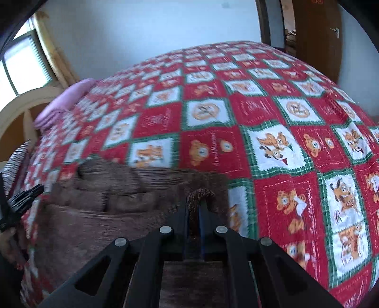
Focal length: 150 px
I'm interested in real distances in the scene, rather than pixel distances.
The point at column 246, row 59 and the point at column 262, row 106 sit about 13 in from each other.
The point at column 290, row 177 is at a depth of 6 in.
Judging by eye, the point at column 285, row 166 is 6 in from the camera.
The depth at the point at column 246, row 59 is 16 in.
